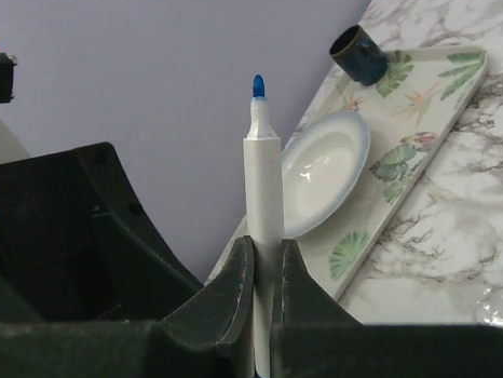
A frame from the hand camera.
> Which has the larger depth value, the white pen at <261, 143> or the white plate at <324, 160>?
The white plate is further.
